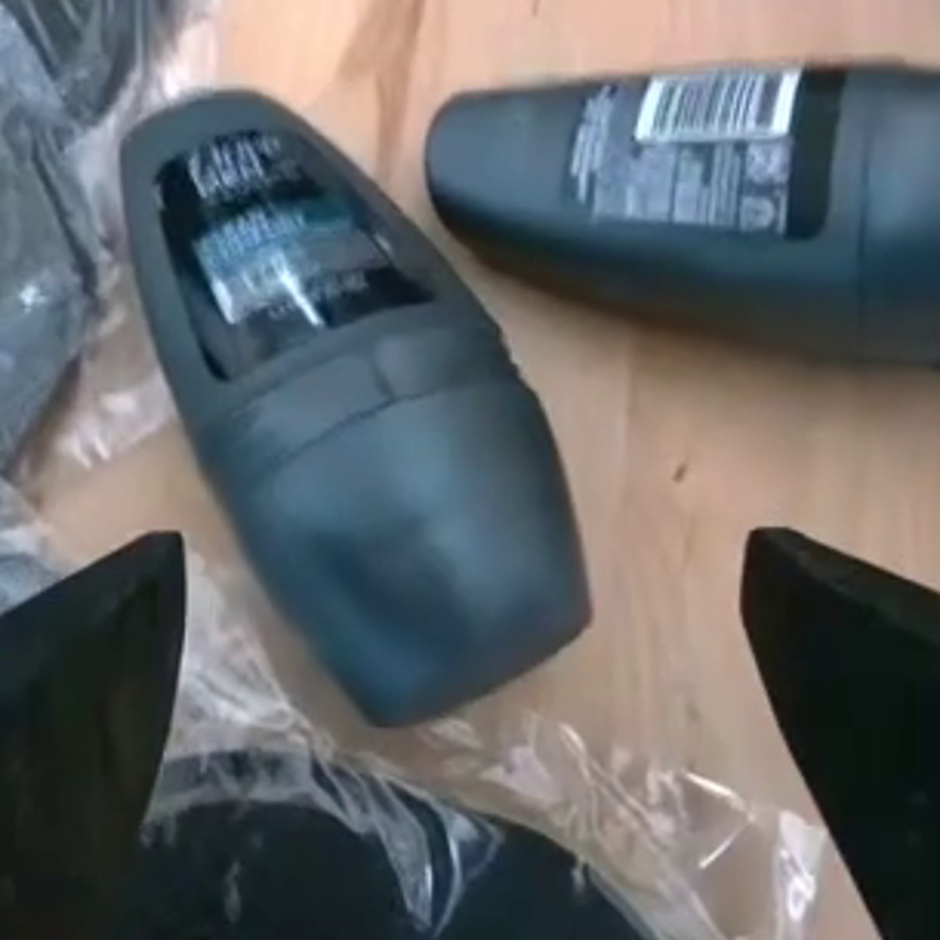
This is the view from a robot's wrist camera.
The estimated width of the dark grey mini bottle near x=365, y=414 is 0.045 m.
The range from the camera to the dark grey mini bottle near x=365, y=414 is 0.127 m.
